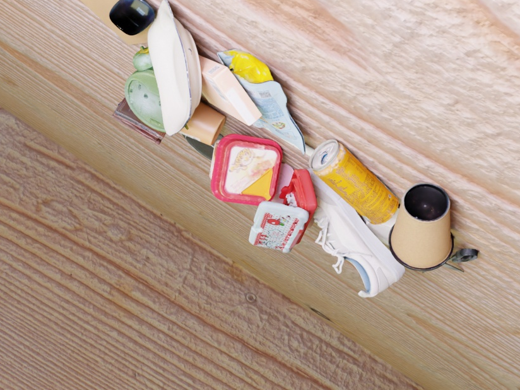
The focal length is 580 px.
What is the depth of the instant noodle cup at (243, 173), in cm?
101.9
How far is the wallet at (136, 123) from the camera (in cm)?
108.1
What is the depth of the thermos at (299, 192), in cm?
112.8
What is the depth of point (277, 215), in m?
0.932
